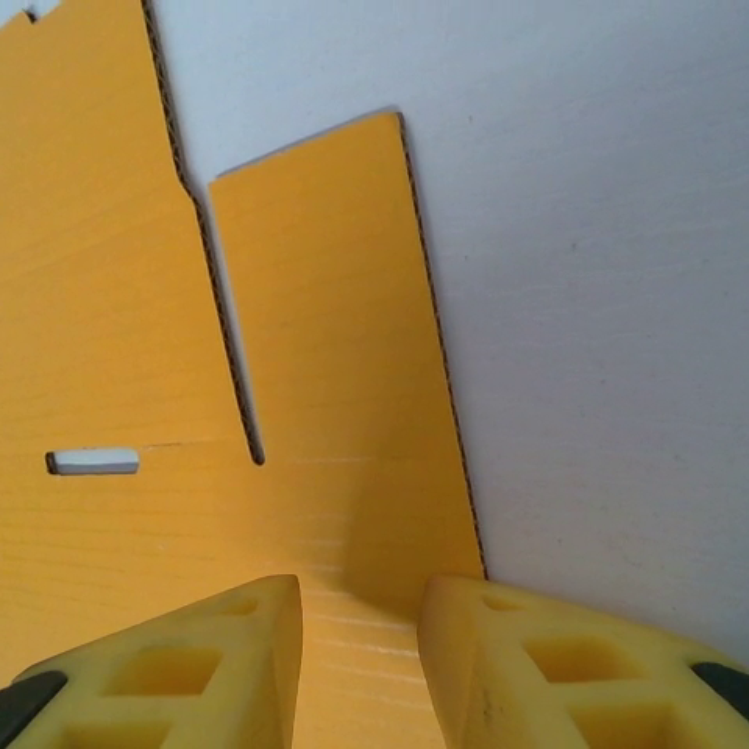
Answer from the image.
[INFO] the orange-yellow die-cut card sheet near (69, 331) left/right of gripper: Left.
[INFO] the orange-yellow die-cut card sheet along-axis offset from the gripper tips: 45 mm.
[INFO] the orange-yellow die-cut card sheet vertical alignment error from the gripper's centerline, hand camera: Up: 27 mm.
